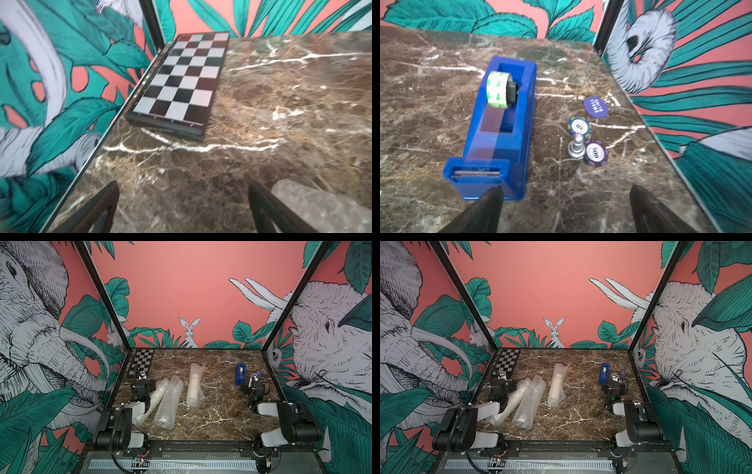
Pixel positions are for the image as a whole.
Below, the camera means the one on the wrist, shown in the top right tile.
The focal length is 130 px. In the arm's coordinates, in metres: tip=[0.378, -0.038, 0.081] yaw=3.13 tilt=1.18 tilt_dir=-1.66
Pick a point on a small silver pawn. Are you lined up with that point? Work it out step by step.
Small silver pawn: pixel (576, 148)
Spot straight below the gripper: (553, 209)
Offset right in the picture ≈ 0.025 m
Offset up in the picture ≈ 0.064 m
Picture right, in the arm's axes = (cos(yaw), sin(yaw)) = (cos(3.13), sin(3.13)) = (-1.000, 0.012)
Picture up, in the arm's axes = (-sin(yaw), cos(yaw)) = (-0.012, -1.000)
Move = offset right × picture right + offset up × picture up = 0.025 × (-1.000, 0.012) + 0.064 × (-0.012, -1.000) = (-0.026, -0.064) m
New position = tip + move = (0.378, -0.038) + (-0.026, -0.064) = (0.352, -0.102) m
Distance to move = √((-0.026)² + (-0.064)²) = 0.069 m
Lined up (within 0.02 m)? 0.069 ≥ 0.02, so no
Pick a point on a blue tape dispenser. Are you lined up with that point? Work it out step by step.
Blue tape dispenser: pixel (498, 129)
Spot straight below the gripper: (553, 209)
Offset right in the picture ≈ -0.066 m
Offset up in the picture ≈ 0.053 m
Picture right, in the arm's axes = (cos(yaw), sin(yaw)) = (cos(3.13), sin(3.13)) = (-1.000, 0.012)
Picture up, in the arm's axes = (-sin(yaw), cos(yaw)) = (-0.012, -1.000)
Move = offset right × picture right + offset up × picture up = -0.066 × (-1.000, 0.012) + 0.053 × (-0.012, -1.000) = (0.065, -0.054) m
New position = tip + move = (0.378, -0.038) + (0.065, -0.054) = (0.443, -0.092) m
Distance to move = √(0.065² + (-0.054)²) = 0.085 m
Lined up (within 0.02 m)? 0.085 ≥ 0.02, so no
